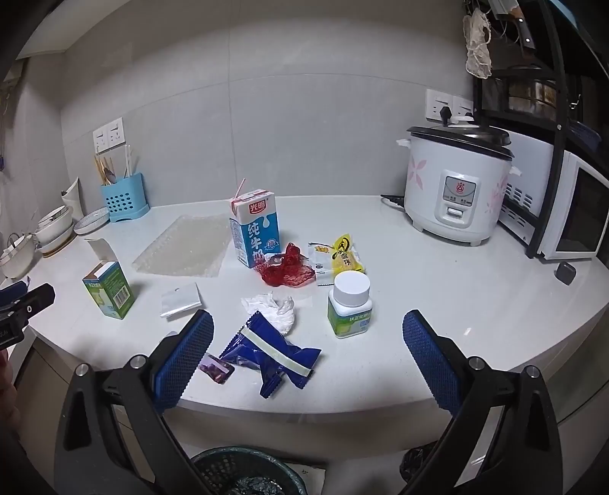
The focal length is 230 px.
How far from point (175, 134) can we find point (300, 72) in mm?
379

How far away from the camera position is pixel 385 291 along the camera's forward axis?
12.30 inches

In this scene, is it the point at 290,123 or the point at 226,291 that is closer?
the point at 226,291

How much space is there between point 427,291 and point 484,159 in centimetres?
24.8

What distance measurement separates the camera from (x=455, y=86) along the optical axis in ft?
1.459

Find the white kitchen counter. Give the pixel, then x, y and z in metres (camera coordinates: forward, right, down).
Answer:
(438, 289), at (0.307, 0.190, 0.061)

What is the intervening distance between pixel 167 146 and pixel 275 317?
23.65 inches

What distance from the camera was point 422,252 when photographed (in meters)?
0.393

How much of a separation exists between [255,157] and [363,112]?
30.4 centimetres

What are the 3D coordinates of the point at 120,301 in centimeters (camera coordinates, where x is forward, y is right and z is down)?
(25.6, -27.9, 7.9)

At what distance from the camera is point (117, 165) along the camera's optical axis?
1.813 ft

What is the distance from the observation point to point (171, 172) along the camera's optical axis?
587mm

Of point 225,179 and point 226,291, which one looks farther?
point 225,179

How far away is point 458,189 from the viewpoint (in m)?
0.340

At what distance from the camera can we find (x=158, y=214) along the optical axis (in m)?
0.591

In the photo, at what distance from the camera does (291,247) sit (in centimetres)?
35.7

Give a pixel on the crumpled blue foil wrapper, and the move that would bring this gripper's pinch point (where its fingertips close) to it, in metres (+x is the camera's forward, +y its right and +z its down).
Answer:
[272, 356], offset (0.071, -0.036, 0.064)

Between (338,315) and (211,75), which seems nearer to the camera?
(338,315)

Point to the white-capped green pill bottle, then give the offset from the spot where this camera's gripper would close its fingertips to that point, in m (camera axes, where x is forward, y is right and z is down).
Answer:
(349, 305), offset (0.095, 0.038, 0.019)

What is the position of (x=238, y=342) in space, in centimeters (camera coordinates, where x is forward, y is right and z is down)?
(22.1, -7.3, 9.7)
